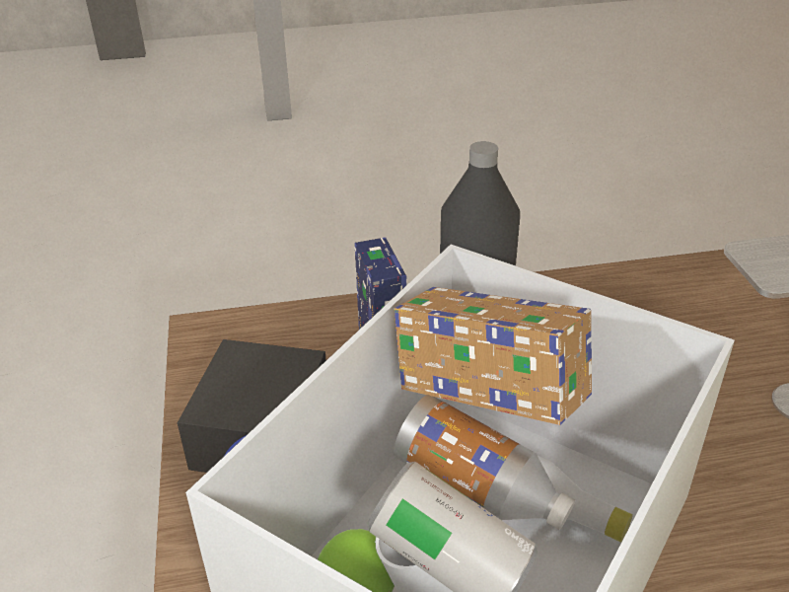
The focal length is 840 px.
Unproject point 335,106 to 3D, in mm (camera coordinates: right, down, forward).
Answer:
(-223, -721, 3177)

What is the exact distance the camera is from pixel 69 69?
11.498 feet

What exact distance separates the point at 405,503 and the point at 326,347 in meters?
0.485

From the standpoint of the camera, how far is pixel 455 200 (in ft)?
2.970

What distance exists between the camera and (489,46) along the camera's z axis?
11.942 ft

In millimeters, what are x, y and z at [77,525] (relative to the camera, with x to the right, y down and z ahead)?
(-622, 450, 1641)

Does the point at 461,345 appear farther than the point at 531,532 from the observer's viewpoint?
No

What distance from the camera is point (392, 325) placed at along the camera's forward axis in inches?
32.63

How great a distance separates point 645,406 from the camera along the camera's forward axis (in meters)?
0.859

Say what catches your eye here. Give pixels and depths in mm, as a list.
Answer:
- bottle (480,463): 742 mm
- box (496,352): 736 mm

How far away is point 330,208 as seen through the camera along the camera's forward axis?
8.463 ft

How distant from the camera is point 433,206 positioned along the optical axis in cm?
258.0

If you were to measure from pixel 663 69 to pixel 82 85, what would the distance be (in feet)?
7.724

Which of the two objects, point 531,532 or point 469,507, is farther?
point 531,532

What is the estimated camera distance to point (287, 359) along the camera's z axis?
0.971 m

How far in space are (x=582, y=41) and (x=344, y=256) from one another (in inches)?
74.89

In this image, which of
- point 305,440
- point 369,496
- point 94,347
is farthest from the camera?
point 94,347

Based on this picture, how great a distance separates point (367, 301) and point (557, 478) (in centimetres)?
29.0
